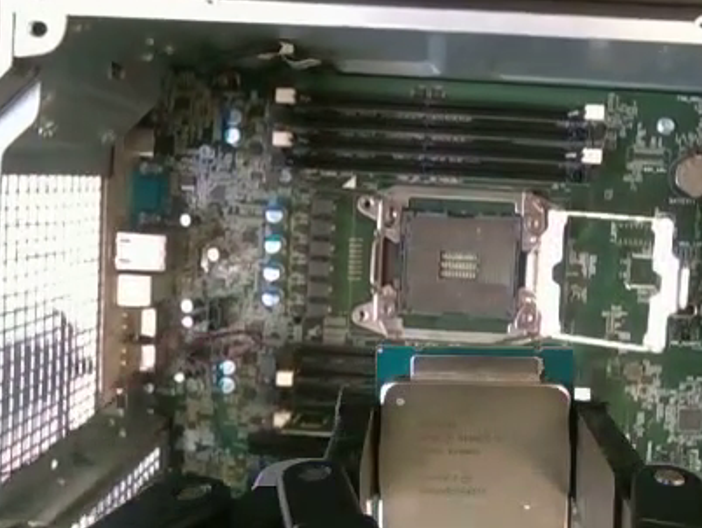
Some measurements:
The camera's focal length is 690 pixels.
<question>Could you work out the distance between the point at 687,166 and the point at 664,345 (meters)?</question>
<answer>About 0.089 m</answer>
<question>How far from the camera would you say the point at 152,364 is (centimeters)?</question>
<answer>About 35.3 cm</answer>
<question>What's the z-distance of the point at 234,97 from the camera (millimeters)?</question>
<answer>About 347 mm</answer>
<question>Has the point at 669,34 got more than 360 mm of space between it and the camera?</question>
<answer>No</answer>
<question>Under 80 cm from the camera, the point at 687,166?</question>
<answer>Yes</answer>
